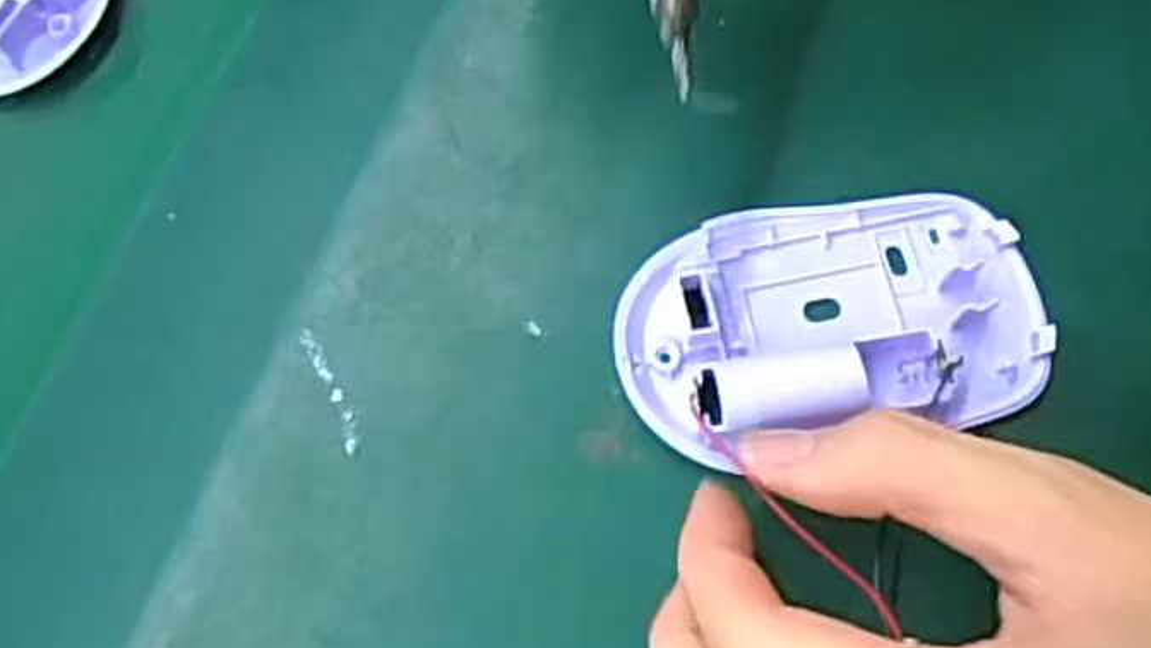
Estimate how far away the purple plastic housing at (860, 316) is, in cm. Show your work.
Edge pixels: (613, 364), (1037, 285)
True span ≈ 9.9 cm
Apparent span = √((1037 − 613)² + (364 − 285)²) = 431 px
Focal length ≈ 1150 px
Distance from the camera = focal length × true span / apparent span = 1150 × 9.9 / 431 = 26.4 cm
